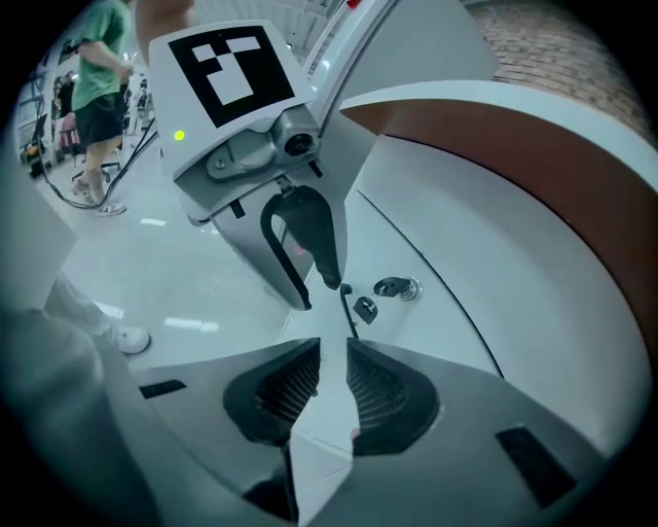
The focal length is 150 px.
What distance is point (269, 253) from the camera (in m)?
0.114

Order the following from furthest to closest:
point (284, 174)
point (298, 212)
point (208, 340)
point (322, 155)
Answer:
point (208, 340), point (322, 155), point (298, 212), point (284, 174)

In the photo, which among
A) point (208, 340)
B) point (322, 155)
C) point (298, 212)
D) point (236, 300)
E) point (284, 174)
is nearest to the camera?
point (284, 174)

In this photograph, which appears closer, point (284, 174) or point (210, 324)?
point (284, 174)

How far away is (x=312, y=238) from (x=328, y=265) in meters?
0.029

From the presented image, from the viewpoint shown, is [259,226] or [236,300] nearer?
[259,226]

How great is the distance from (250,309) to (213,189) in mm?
654

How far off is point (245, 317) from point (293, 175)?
659mm

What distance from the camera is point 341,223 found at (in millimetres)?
138

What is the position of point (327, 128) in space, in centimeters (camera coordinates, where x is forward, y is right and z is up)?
(33.8, -0.8, 36.2)

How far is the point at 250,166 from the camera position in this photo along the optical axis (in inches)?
3.46

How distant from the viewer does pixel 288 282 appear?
0.124 m

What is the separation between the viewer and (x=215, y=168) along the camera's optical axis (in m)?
0.078

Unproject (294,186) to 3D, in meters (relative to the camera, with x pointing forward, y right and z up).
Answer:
(0.115, -0.028, 0.061)

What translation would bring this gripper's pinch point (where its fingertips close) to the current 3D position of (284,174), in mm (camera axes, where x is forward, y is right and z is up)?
(1, -28, 122)

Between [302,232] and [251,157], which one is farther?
[302,232]

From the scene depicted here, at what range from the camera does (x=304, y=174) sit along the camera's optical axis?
116 millimetres

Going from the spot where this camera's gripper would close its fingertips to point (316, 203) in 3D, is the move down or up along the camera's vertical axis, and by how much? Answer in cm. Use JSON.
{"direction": "up", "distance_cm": 10.6}

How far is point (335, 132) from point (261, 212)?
408 millimetres

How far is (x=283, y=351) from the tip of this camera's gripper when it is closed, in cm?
4.7

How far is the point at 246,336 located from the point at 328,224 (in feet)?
2.063

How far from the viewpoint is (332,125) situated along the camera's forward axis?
1.096ft

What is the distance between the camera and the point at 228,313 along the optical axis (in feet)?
1.921

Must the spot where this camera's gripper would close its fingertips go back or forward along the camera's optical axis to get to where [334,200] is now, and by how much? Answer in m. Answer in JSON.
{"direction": "forward", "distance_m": 0.026}

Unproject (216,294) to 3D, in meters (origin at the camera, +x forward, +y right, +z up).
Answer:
(0.615, -0.521, -0.141)

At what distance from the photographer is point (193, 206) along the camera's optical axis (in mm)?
82
